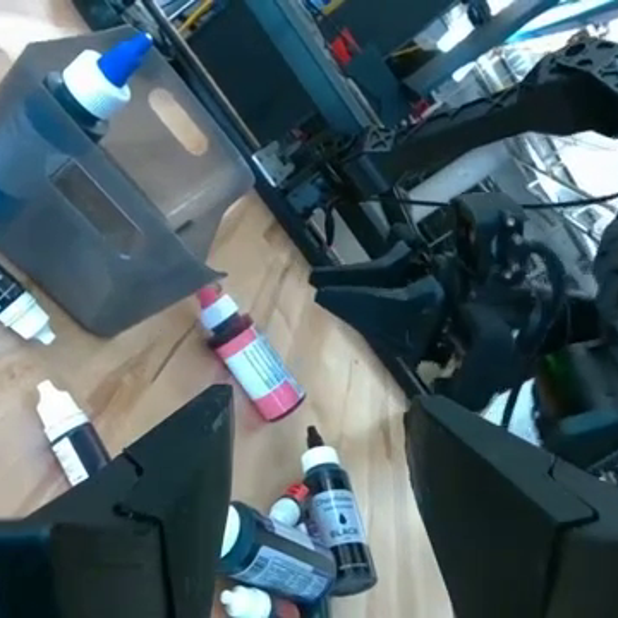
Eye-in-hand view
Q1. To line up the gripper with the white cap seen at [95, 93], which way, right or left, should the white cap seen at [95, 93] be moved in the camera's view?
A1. right

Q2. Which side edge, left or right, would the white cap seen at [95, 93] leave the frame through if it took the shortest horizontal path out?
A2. left

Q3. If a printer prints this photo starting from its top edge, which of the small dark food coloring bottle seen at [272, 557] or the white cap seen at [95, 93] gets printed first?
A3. the white cap

